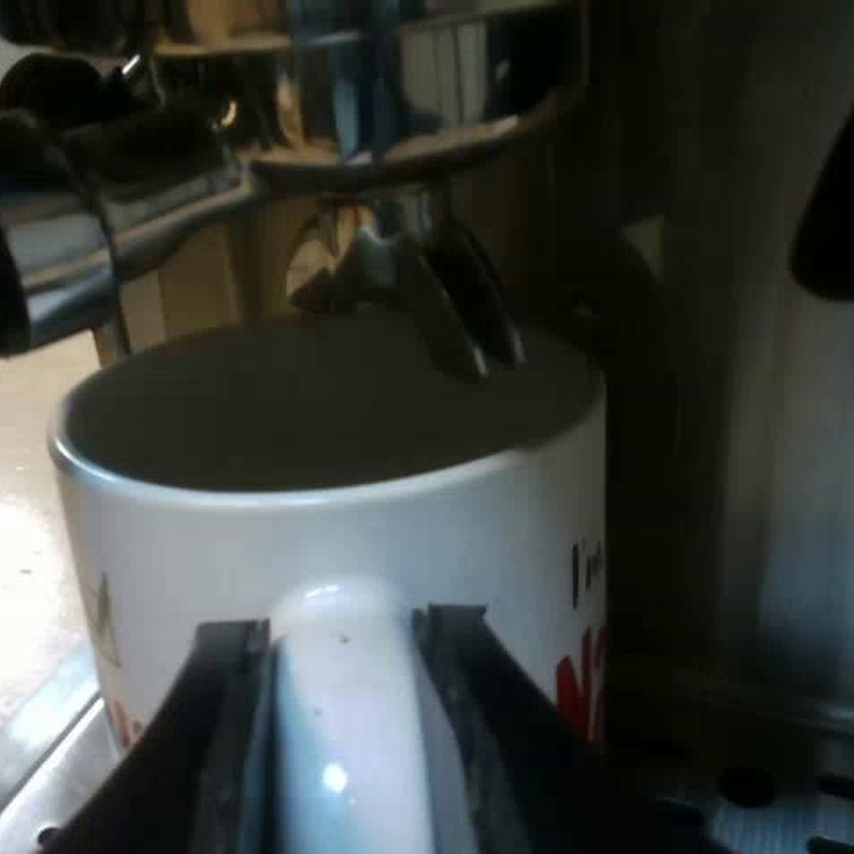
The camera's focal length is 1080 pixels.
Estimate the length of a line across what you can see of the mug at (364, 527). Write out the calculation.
Physical size ≈ 7.5 cm
Opposite edges: (69, 530), (606, 526)
Size in pixels = √((606 - 69)² + (530 - 526)²) = 537 px
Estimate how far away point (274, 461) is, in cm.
13.8
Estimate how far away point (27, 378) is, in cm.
53.3
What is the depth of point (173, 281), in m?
0.229
